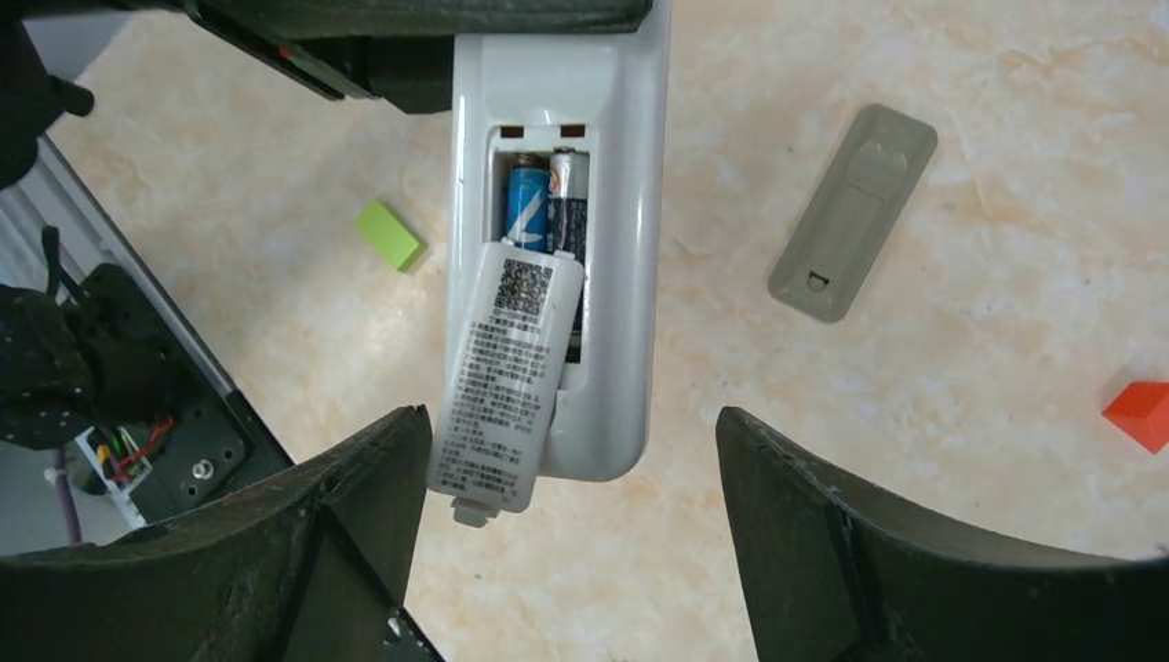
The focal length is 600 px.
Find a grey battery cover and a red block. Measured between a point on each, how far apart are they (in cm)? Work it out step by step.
Grey battery cover: pixel (852, 215), depth ≈ 35.0 cm
Red block: pixel (1140, 415), depth ≈ 31.5 cm
Difference across the image ≈ 17.9 cm
Depth difference = 35.0 - 31.5 = 3.5 cm
Distance = sqrt(difference across the image^2 + depth difference^2) = sqrt(17.9^2 + 3.5^2) = 18.2 cm
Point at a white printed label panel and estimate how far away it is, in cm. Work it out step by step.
Pixel: (503, 367)
Edges: (476, 502), (535, 251)
Size in the image = sqrt((535 - 476)^2 + (502 - 251)^2) = 258 px
True size ≈ 5.5 cm
Distance = focal length * true size / size in the image = 600 * 5.5 / 258 = 12.8 cm
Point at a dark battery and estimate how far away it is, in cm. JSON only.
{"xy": [568, 206], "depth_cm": 12.8}
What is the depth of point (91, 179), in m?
0.479
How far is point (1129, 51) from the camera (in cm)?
34.9
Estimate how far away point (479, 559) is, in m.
0.400
